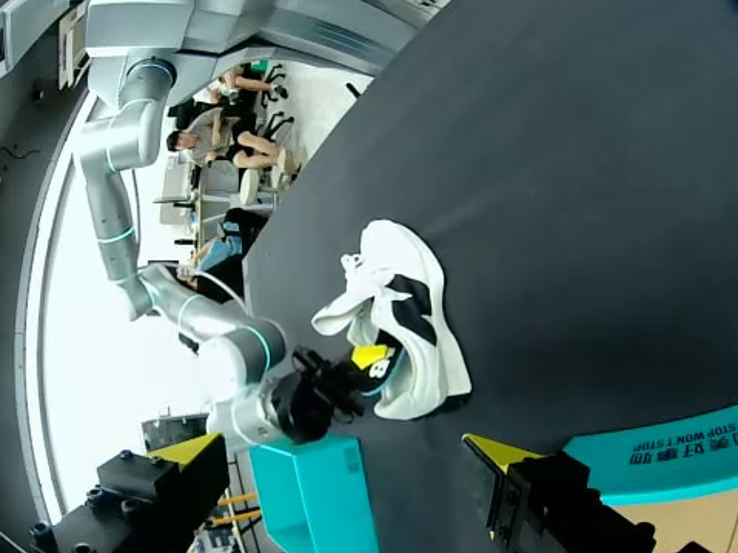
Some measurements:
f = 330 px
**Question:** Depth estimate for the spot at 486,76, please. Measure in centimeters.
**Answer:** Around 37.2 centimeters.

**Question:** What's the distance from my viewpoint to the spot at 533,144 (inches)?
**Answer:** Around 12.8 inches.

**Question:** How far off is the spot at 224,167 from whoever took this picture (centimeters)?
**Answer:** Around 327.2 centimeters.

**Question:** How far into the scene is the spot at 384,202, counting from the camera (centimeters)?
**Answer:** Around 54.7 centimeters.

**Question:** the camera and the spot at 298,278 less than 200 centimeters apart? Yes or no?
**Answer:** Yes.

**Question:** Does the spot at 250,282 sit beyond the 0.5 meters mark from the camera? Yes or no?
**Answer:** Yes.

